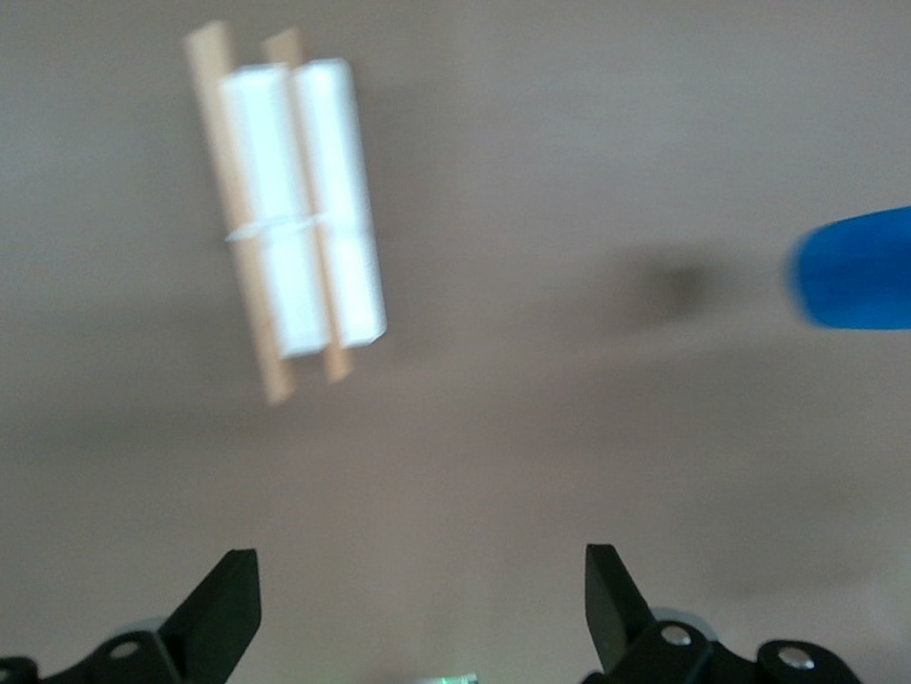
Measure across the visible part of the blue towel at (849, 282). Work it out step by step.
Real span ≈ 7.9 cm
Endpoints: (849, 218), (849, 328)
Span in pixels = 328 - 218 = 110 px
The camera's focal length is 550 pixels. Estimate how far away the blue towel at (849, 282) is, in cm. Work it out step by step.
Depth = focal length * real span / span in pixels = 550 * 7.9 / 110 = 39.5 cm
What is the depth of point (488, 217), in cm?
50.8
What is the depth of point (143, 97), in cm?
44.5
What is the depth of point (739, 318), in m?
0.569
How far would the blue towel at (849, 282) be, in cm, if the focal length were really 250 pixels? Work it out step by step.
Depth = focal length * real span / span in pixels = 250 * 7.9 / 110 = 18.0 cm
